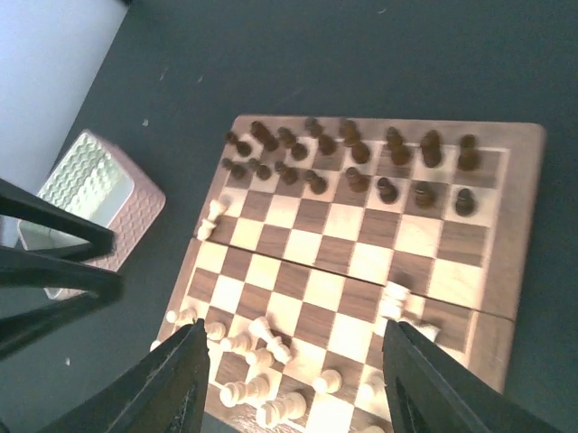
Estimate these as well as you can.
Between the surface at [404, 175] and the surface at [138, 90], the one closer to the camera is the surface at [404, 175].
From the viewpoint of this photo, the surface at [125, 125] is 539 millimetres away.
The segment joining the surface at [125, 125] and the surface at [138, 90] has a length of 63 millimetres.
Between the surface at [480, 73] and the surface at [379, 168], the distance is 127 millimetres.
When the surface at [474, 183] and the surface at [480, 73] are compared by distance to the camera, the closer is the surface at [474, 183].
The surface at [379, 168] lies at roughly 299 millimetres from the camera.
